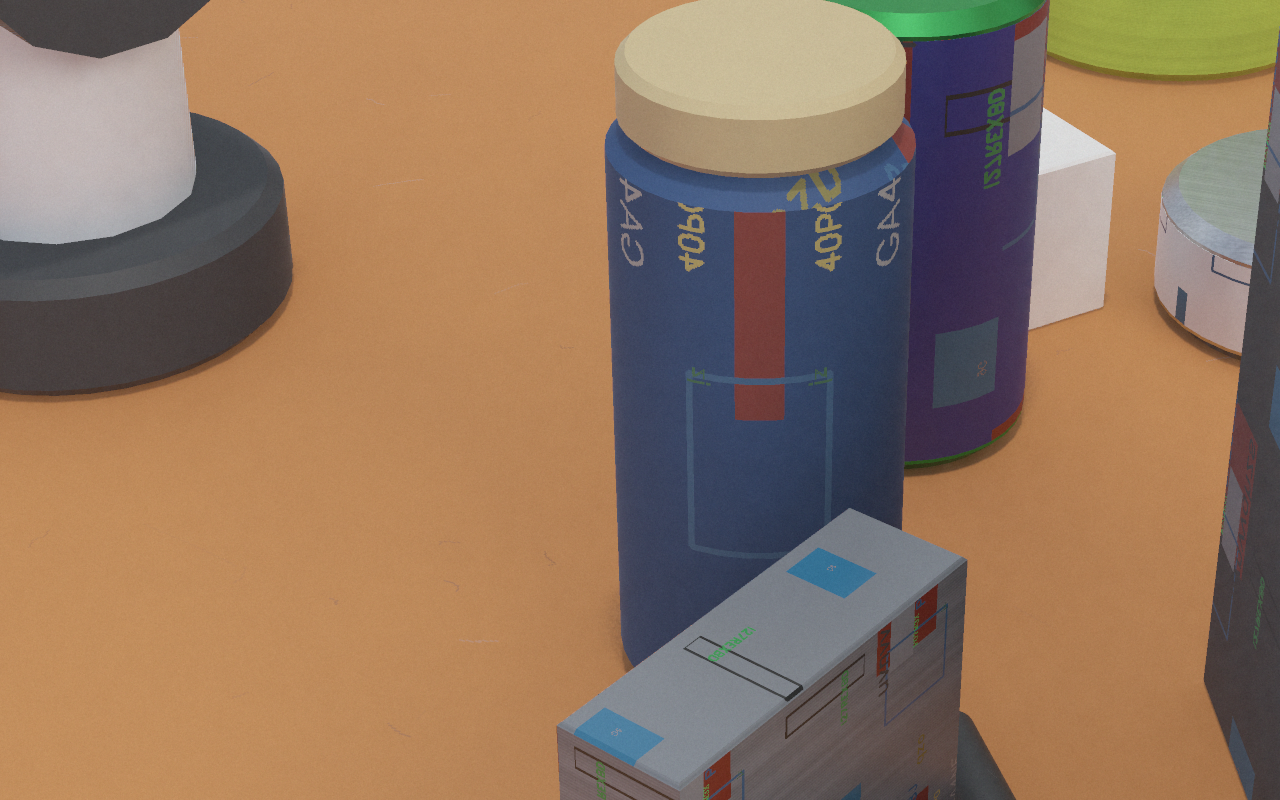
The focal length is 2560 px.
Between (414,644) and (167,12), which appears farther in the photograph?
(167,12)

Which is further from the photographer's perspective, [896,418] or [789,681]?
[896,418]

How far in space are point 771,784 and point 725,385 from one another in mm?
92

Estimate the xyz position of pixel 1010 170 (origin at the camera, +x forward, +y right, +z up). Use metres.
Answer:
(0.599, 0.087, 0.054)

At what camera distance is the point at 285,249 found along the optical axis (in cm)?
70.9

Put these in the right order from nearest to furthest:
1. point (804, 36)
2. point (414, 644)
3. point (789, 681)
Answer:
1. point (789, 681)
2. point (804, 36)
3. point (414, 644)

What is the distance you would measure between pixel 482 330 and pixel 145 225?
95mm

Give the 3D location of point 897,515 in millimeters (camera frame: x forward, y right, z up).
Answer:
(543, 55, -24)

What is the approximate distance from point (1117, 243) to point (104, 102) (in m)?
0.286

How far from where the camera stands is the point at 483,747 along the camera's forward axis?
54.9 centimetres

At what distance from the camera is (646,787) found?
0.426 meters

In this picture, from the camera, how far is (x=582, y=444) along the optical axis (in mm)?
650

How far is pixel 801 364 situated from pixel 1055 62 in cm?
37.0

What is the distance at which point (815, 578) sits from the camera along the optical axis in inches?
18.44

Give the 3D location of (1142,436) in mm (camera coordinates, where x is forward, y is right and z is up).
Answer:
(647, 127, -9)

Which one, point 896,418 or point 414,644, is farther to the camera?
point 414,644

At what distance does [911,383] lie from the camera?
0.619m

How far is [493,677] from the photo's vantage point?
0.570m

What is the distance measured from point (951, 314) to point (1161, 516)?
71mm

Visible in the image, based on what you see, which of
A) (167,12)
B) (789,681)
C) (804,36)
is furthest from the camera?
(167,12)

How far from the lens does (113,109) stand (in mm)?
662

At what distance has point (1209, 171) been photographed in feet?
2.277
